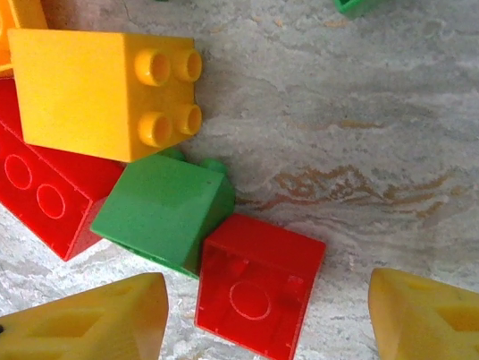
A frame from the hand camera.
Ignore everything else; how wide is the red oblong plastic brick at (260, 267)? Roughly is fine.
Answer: Around 3 cm, I'd say.
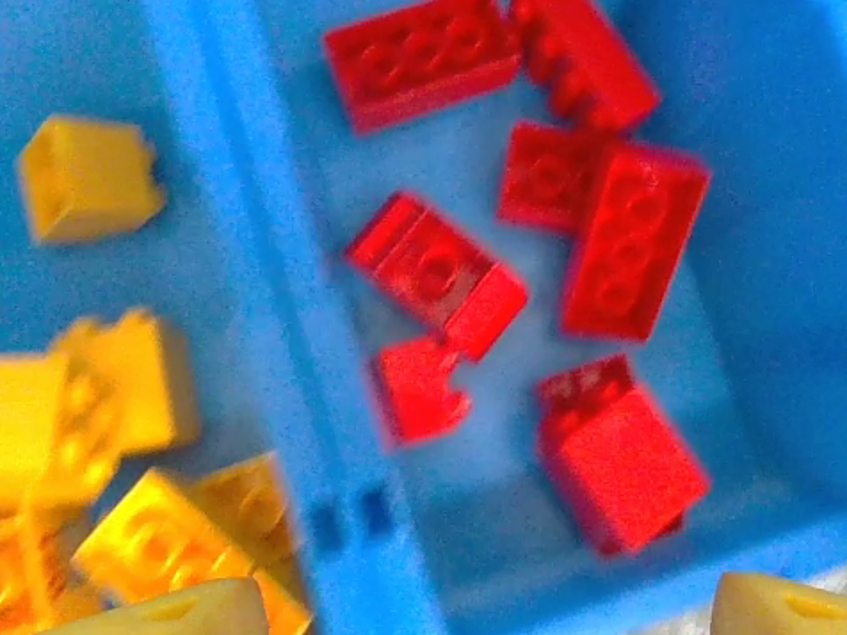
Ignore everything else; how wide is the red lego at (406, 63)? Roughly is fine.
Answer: Around 4 cm, I'd say.
